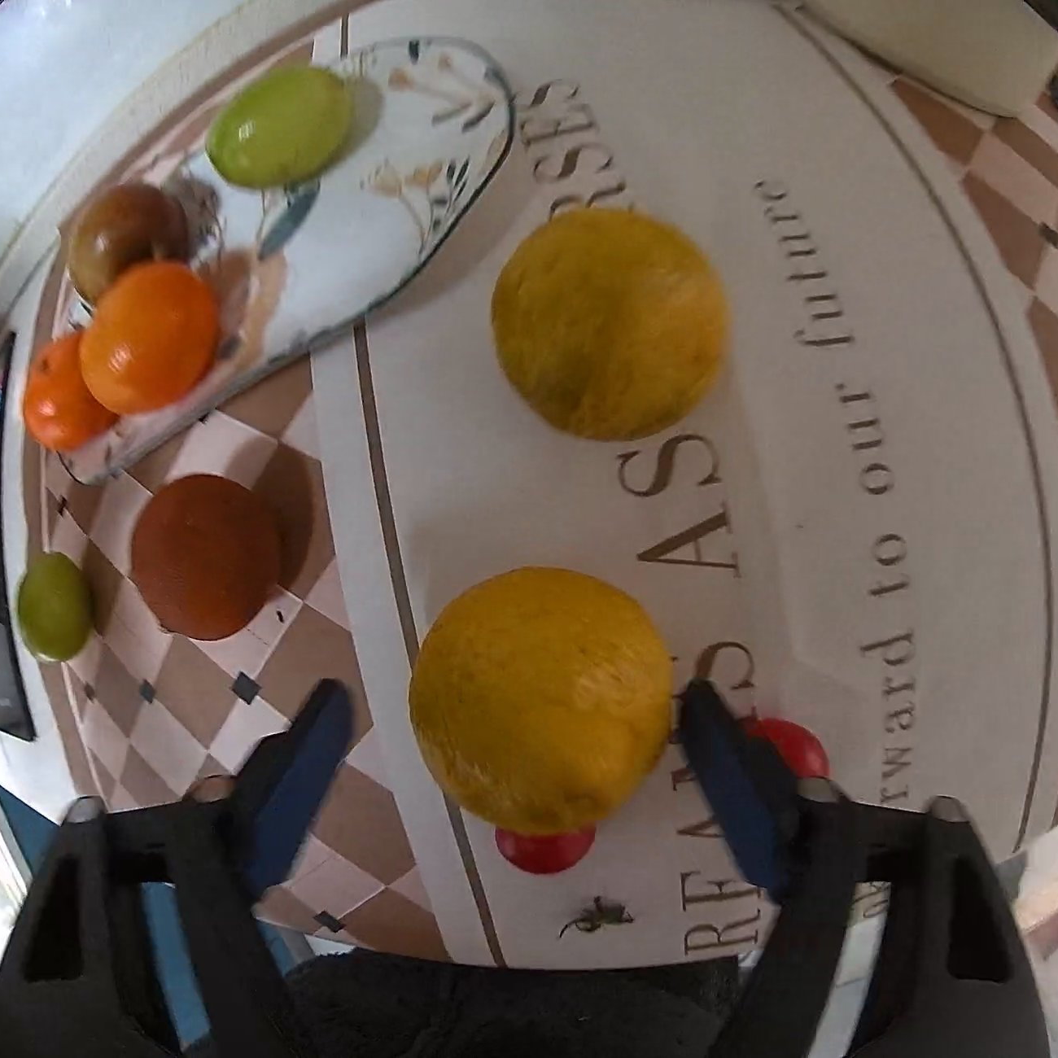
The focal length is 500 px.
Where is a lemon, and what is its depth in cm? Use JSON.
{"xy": [541, 677], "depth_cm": 8.9}
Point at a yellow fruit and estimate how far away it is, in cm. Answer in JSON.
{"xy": [609, 317], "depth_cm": 8.7}
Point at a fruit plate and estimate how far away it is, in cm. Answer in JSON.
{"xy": [297, 262], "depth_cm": 15.8}
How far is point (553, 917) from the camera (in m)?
0.15
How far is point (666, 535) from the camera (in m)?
0.14
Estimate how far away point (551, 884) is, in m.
0.15
